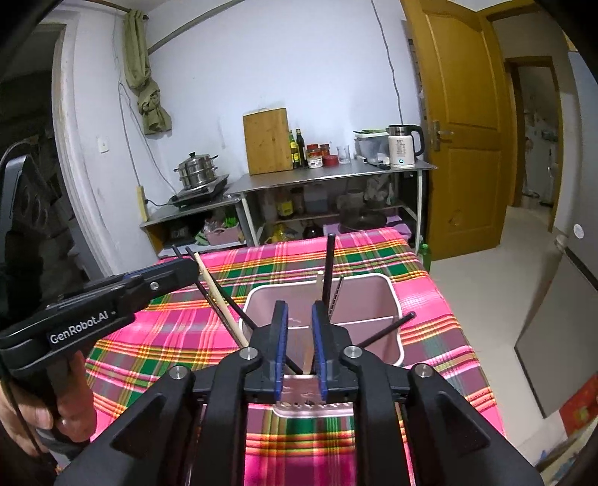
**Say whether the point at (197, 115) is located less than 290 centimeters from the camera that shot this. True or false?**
true

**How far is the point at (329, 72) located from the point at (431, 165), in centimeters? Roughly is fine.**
91

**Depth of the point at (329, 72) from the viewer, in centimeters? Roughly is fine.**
120

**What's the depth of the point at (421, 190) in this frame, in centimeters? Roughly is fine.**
114

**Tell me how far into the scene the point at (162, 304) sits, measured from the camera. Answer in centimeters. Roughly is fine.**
47

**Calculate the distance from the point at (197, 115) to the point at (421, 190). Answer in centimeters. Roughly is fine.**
159

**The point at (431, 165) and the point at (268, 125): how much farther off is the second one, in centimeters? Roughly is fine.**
30

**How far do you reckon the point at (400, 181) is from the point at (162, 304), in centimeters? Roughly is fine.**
158

